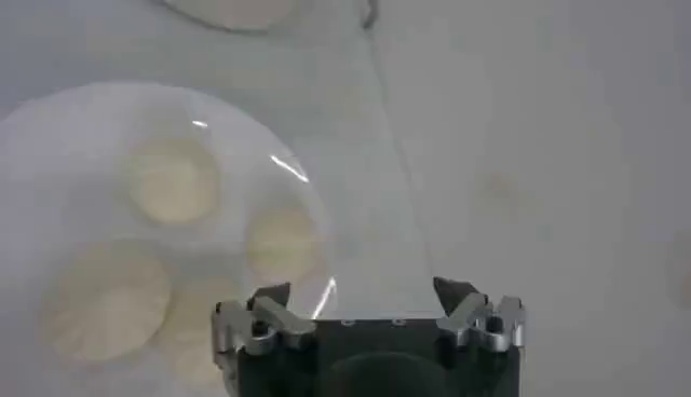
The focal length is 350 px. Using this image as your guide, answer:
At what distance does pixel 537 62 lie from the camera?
0.438 meters

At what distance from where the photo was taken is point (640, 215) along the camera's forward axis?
369mm

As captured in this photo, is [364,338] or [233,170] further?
[233,170]

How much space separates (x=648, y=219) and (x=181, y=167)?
47.4 cm

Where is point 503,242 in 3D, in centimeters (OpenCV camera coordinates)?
(21.0, 5.2, 47.4)

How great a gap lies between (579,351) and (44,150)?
1.854 feet

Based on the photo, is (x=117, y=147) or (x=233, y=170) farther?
(x=233, y=170)

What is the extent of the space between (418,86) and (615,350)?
0.435 meters

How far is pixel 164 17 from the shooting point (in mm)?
368

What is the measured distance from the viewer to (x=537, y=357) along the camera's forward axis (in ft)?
1.472

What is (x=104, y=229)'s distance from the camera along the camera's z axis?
0.890 ft

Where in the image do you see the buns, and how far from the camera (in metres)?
(167, 177), 0.314 metres

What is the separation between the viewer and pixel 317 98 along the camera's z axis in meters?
0.493

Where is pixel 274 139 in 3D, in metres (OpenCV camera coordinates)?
(-0.080, -0.070, 0.384)

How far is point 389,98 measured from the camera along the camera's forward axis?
60.7 centimetres

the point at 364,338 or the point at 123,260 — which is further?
the point at 123,260

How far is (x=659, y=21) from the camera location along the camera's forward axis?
1.168 feet

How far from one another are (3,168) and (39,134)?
0.033 metres
